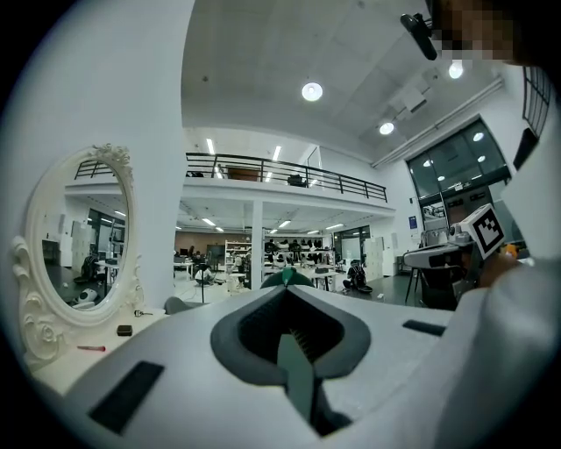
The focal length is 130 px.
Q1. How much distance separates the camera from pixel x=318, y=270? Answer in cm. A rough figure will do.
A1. It's roughly 253cm from the lens.

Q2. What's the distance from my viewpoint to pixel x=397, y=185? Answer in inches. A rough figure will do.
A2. Roughly 179in from the viewpoint.

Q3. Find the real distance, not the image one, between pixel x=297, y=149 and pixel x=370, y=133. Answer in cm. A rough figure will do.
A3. That's roughly 331cm.

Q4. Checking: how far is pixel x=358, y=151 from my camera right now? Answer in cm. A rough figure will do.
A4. About 478cm from the camera.

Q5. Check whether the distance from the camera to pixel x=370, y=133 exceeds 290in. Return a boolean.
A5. False

